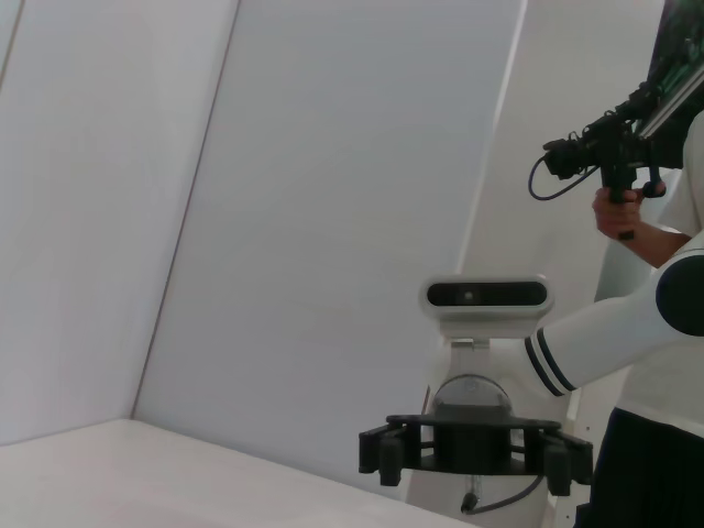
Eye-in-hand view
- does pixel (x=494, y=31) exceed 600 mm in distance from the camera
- yes
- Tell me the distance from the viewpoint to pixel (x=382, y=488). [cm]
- roughly 90.0 cm
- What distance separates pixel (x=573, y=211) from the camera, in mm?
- roughly 1896 mm
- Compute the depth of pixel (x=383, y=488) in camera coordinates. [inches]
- roughly 35.5 in
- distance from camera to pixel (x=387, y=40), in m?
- roughly 0.932 m
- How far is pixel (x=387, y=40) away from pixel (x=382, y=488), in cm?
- roughly 61.3 cm
